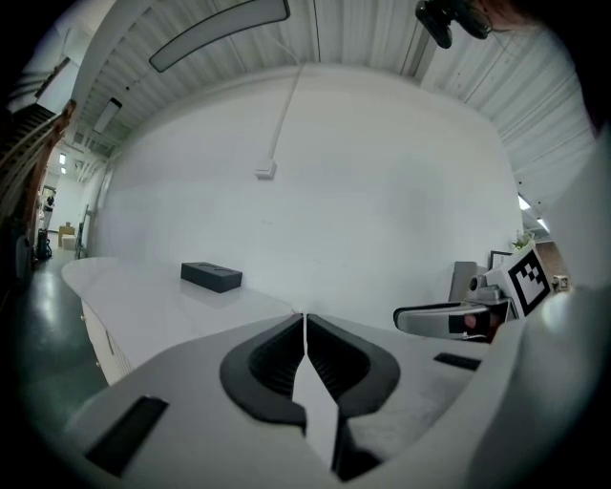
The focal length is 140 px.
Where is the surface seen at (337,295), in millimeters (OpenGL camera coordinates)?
(137, -222, -591)

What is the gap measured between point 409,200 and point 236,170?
2.984ft

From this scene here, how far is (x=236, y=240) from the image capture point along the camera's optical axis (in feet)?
2.181

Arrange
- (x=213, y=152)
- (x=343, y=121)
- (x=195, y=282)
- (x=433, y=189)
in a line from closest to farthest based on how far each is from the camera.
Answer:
(x=195, y=282)
(x=433, y=189)
(x=343, y=121)
(x=213, y=152)

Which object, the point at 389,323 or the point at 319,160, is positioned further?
the point at 319,160

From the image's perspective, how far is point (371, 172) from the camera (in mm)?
625

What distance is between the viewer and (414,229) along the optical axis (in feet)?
1.903

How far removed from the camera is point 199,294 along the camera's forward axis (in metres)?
0.434

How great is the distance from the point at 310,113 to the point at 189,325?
3.661ft

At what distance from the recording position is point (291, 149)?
68.0 centimetres

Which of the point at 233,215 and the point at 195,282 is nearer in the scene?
the point at 195,282

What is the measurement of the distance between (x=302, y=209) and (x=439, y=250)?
70.2 centimetres

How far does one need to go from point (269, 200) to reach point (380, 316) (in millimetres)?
742

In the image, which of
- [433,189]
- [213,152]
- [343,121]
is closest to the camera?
[433,189]

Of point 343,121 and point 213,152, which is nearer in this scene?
point 343,121

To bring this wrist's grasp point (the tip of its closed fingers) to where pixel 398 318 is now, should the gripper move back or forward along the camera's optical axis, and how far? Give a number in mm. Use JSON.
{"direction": "forward", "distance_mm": 19}

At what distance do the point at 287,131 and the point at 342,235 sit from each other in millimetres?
661

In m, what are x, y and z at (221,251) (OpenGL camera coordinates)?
(-0.426, -0.039, -0.669)

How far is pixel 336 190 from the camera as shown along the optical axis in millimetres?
634

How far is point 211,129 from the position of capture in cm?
77.7

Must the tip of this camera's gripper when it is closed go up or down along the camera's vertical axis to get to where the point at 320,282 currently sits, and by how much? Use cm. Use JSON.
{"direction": "down", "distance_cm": 11.1}

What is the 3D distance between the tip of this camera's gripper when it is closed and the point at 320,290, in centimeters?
51.6

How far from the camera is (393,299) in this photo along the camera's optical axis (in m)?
0.563

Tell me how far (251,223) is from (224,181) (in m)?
0.312

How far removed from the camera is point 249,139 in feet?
2.352

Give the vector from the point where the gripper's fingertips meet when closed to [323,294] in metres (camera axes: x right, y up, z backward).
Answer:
(0.068, -0.165, -0.488)

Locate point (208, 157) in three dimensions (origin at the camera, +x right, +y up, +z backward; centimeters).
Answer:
(-62.3, 56.0, -74.5)
